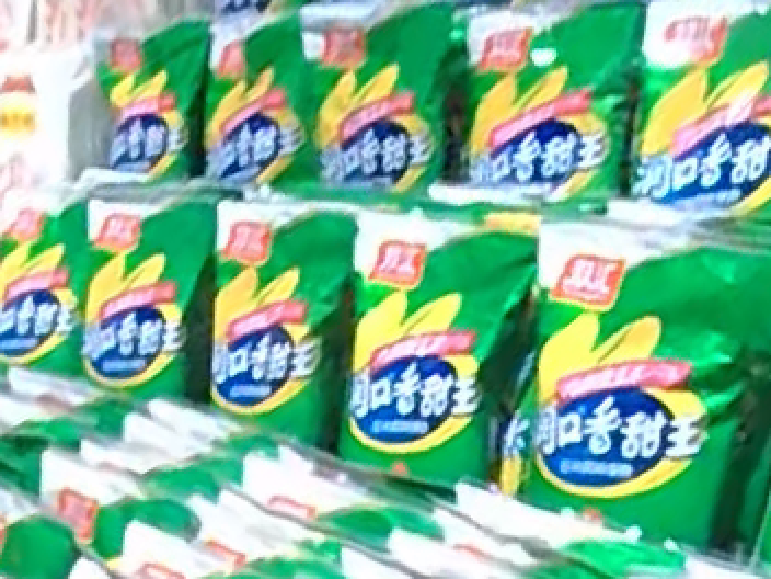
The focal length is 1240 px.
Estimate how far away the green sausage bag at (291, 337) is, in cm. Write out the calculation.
Edges: (300, 201), (288, 436)
True size: about 12.8 cm
Apparent size = sqrt((300 - 288)^2 + (436 - 201)^2) = 235 px
Depth = focal length * true size / apparent size = 1240 * 12.8 / 235 = 67.5 cm
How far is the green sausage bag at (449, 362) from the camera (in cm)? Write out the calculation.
Edges: (451, 220), (405, 474)
True size: about 12.8 cm
Apparent size = sqrt((451 - 405)^2 + (474 - 220)^2) = 258 px
Depth = focal length * true size / apparent size = 1240 * 12.8 / 258 = 61.5 cm
